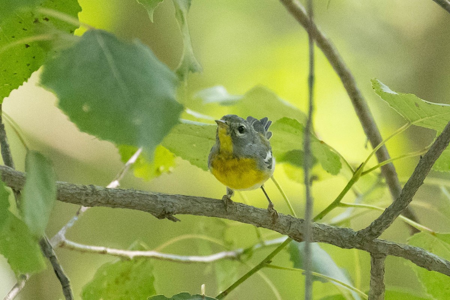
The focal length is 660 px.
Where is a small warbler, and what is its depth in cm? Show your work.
Pixel: (242, 156)
Endpoints: (236, 115), (273, 219)
Size in pixels = √((273 - 236)² + (219 - 115)²) = 110 px
Real size ≈ 7.8 cm
Distance from the camera = focal length × real size / size in pixels = 660 × 7.8 / 110 = 46.8 cm
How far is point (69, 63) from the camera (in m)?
0.248
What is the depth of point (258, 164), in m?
0.469
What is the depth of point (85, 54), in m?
0.251
